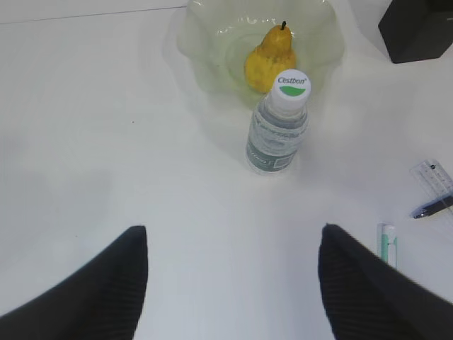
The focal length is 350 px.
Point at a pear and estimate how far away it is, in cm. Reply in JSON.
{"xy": [270, 60], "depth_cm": 43.4}
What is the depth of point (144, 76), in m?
0.501
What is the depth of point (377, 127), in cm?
47.2
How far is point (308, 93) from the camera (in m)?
0.291
